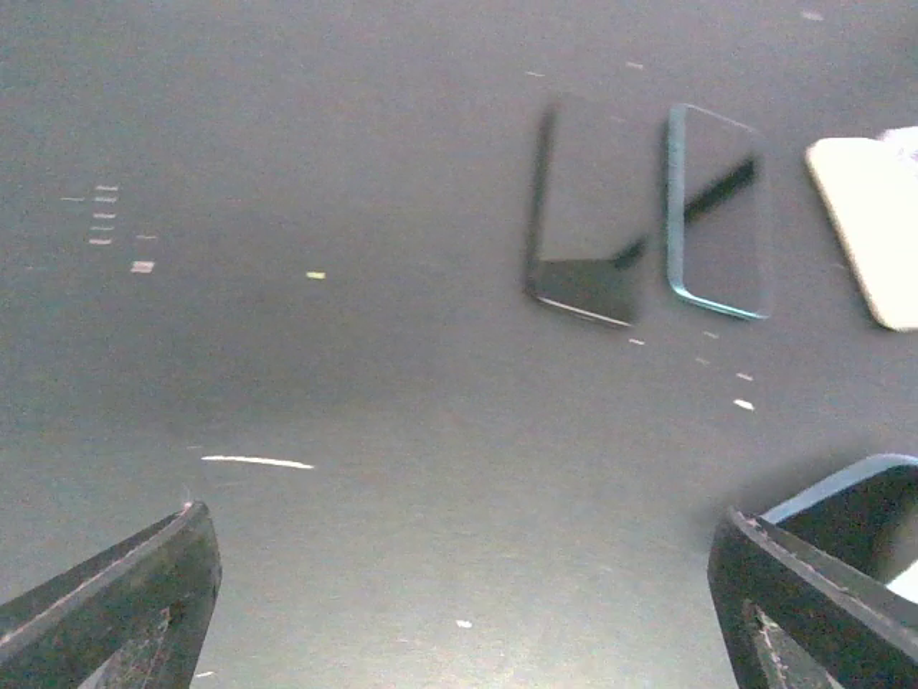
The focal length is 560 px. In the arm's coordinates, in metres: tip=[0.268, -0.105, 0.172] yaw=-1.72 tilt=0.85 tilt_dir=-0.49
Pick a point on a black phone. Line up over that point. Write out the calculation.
Black phone: pixel (591, 228)
Spot straight below the gripper: (331, 545)
Gap right in the image ≈ 0.134 m
Gap up in the image ≈ 0.177 m
Image right, in the arm's axes = (cos(yaw), sin(yaw)) = (cos(-1.72), sin(-1.72)) = (-0.149, -0.989)
Image up, in the arm's axes = (-sin(yaw), cos(yaw)) = (0.989, -0.149)
Move = gap right × image right + gap up × image up = 0.134 × (-0.149, -0.989) + 0.177 × (0.989, -0.149) = (0.155, -0.159) m
New position = tip + move = (0.268, -0.105) + (0.155, -0.159) = (0.423, -0.264) m
Distance to move = √(0.155² + (-0.159)²) = 0.222 m
Already lined up (within 0.02 m)? 0.222 ≥ 0.02, so no
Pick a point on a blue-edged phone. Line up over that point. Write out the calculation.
Blue-edged phone: pixel (719, 204)
Spot straight below the gripper: (331, 545)
Gap right in the image ≈ 0.233 m
Gap up in the image ≈ 0.215 m
Image right, in the arm's axes = (cos(yaw), sin(yaw)) = (cos(-1.72), sin(-1.72)) = (-0.149, -0.989)
Image up, in the arm's axes = (-sin(yaw), cos(yaw)) = (0.989, -0.149)
Move = gap right × image right + gap up × image up = 0.233 × (-0.149, -0.989) + 0.215 × (0.989, -0.149) = (0.178, -0.262) m
New position = tip + move = (0.268, -0.105) + (0.178, -0.262) = (0.446, -0.367) m
Distance to move = √(0.178² + (-0.262)²) = 0.317 m
Already lined up (within 0.02 m)? 0.317 ≥ 0.02, so no
